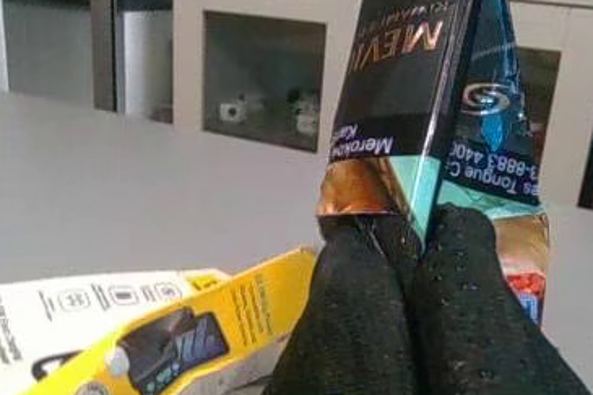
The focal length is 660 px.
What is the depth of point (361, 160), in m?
0.12
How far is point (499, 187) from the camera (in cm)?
12.0
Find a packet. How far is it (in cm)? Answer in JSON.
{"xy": [429, 119], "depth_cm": 10.8}
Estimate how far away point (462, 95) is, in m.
0.11
